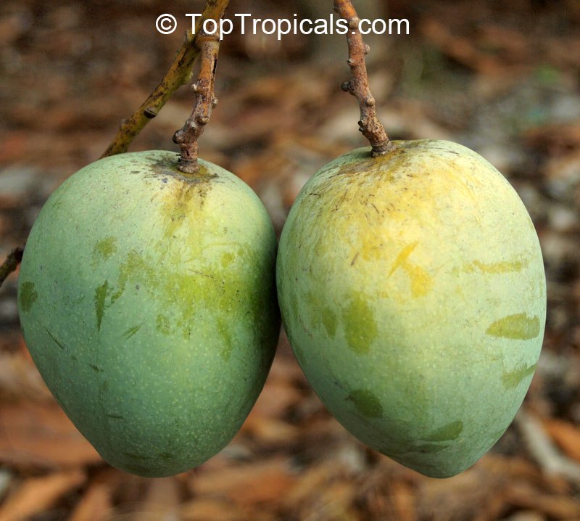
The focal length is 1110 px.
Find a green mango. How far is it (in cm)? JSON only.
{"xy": [415, 300], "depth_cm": 35.8}
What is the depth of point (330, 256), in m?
0.367
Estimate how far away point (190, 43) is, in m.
0.396
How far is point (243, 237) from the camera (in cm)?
39.2
